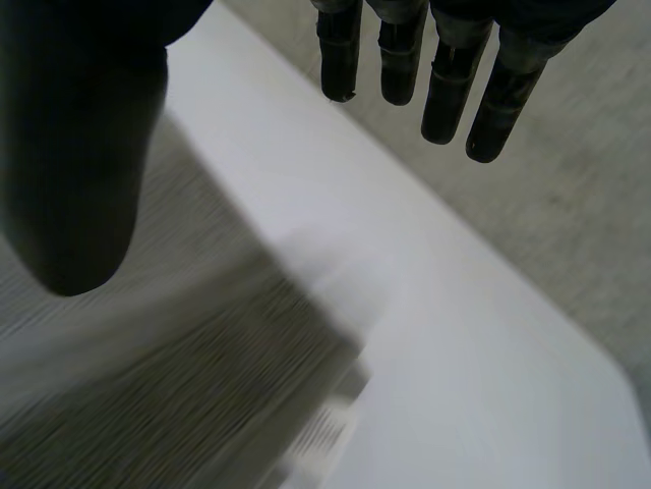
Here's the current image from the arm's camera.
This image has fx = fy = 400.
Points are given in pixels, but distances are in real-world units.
distance between the spot at pixel 582,333 and the spot at pixel 560,381 ... 154 mm
estimated depth of the spot at pixel 588,351 ... 531 mm
the spot at pixel 537,133 distance to camera ... 520 mm
the spot at pixel 590,290 camera range ... 544 mm
measured distance the spot at pixel 537,133 to the spot at pixel 590,290 ... 227 mm
